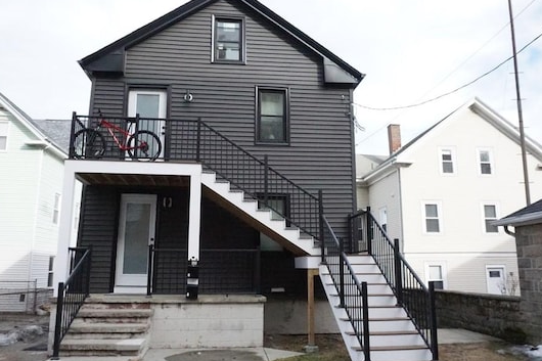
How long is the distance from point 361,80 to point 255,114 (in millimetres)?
2907

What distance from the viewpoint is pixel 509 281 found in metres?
15.6

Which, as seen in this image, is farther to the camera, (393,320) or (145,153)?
(145,153)

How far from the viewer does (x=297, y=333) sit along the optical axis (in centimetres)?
875

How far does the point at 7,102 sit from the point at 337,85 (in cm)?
1269

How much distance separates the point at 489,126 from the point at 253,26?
40.6 feet

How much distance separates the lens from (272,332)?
8682 millimetres

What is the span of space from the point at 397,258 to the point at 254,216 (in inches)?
112

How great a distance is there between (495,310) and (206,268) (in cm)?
622

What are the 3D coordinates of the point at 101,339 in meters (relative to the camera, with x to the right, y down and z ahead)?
(-2.73, 2.56, 6.12)

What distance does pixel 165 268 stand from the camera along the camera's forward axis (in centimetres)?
869

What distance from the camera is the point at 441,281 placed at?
51.0 feet

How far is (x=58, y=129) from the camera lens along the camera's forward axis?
18.8 metres

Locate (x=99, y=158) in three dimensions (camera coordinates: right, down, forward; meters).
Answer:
(-3.45, -0.45, 7.75)

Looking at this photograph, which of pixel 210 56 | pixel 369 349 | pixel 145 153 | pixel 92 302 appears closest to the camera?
pixel 369 349

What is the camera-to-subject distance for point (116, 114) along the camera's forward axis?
917 centimetres

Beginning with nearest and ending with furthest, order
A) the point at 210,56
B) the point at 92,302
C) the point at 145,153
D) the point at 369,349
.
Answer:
the point at 369,349, the point at 92,302, the point at 145,153, the point at 210,56

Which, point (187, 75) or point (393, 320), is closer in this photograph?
point (393, 320)

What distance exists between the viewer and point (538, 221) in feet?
22.2

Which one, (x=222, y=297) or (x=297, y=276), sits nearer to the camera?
(x=222, y=297)

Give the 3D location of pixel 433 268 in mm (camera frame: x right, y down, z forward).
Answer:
(6607, 3592, 15608)

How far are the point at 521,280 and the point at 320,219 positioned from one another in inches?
153

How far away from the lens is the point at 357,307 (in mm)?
5483
